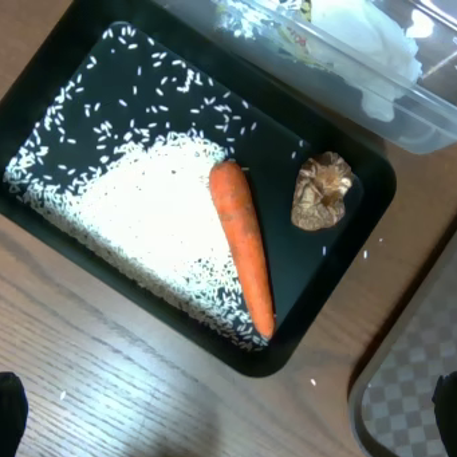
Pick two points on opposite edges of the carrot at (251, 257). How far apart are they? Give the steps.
Real size ≈ 13.2 cm
Edge pixels: (221, 163), (274, 329)
Size in pixels = √((274 − 221)² + (329 − 163)²) = 174 px
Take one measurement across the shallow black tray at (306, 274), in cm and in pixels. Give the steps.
Real size ≈ 28.1 cm
Edge pixels: (23, 71), (338, 280)
Size in pixels = √((338 − 23)² + (280 − 71)²) = 378 px
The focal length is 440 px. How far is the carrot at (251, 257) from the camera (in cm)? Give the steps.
Depth = focal length × real size ÷ size in pixels = 440 × 13.2 ÷ 174 = 33.4 cm
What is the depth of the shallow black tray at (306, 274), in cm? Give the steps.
Depth = focal length × real size ÷ size in pixels = 440 × 28.1 ÷ 378 = 32.7 cm
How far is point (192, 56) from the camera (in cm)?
35.3
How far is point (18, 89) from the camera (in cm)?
31.7
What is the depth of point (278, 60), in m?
0.349
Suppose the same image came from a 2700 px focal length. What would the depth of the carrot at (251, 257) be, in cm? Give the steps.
Depth = focal length × real size ÷ size in pixels = 2700 × 13.2 ÷ 174 = 204.8 cm
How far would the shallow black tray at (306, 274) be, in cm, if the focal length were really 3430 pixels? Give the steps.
Depth = focal length × real size ÷ size in pixels = 3430 × 28.1 ÷ 378 = 255.0 cm
